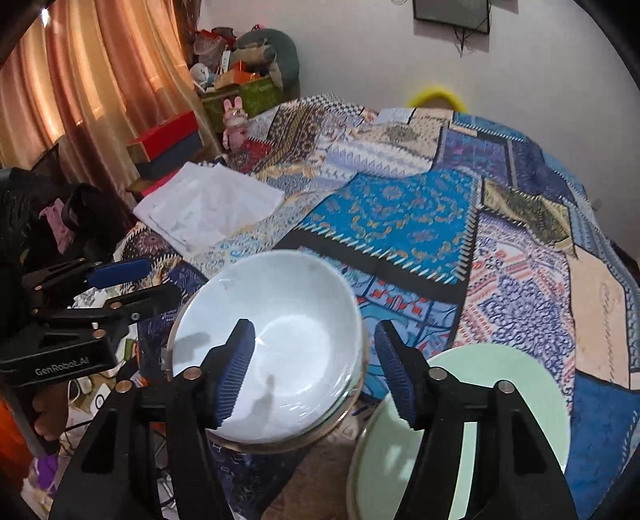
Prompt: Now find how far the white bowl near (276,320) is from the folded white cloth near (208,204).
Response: 51.0 centimetres.

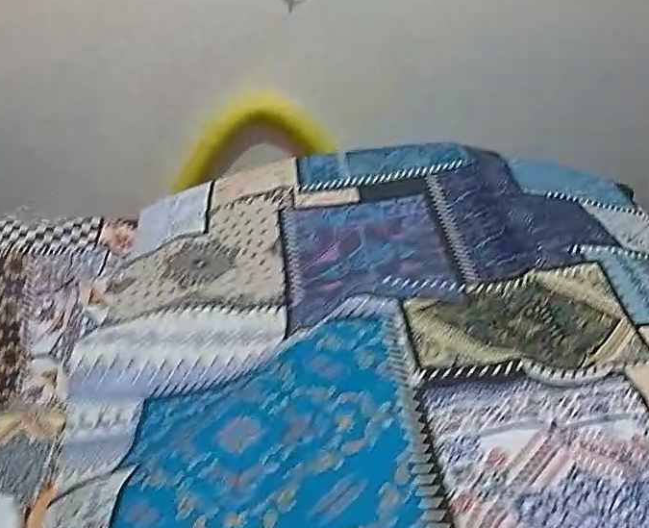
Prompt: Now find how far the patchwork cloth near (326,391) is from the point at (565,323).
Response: 26.0 centimetres.

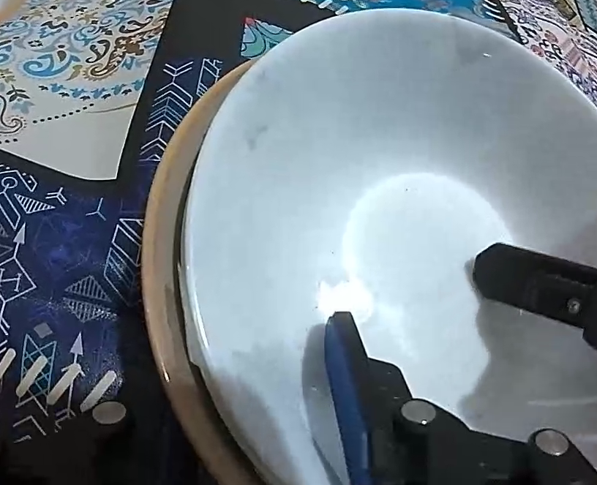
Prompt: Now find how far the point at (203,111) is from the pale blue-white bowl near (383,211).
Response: 7.0 centimetres.

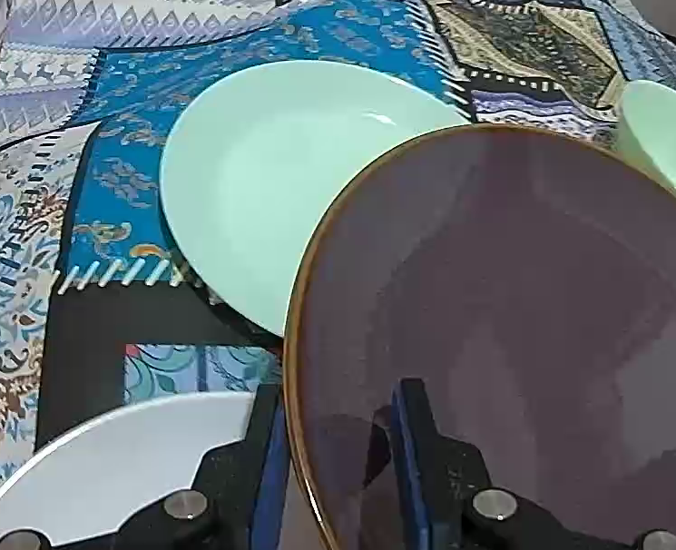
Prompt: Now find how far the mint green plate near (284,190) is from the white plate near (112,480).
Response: 15.6 centimetres.

